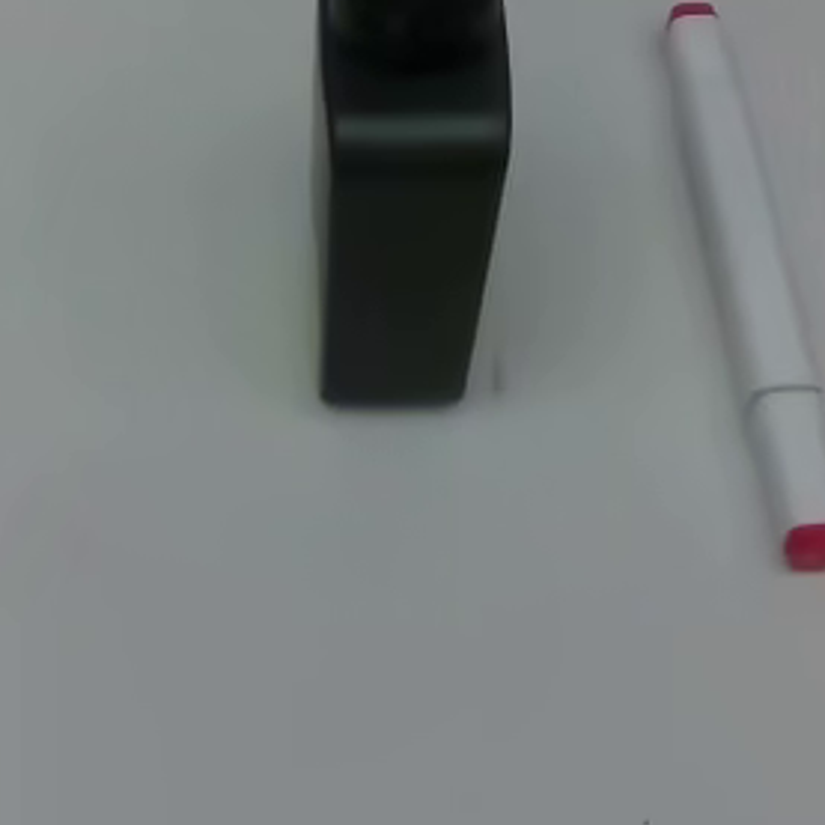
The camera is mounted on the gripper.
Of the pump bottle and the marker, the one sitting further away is the marker.
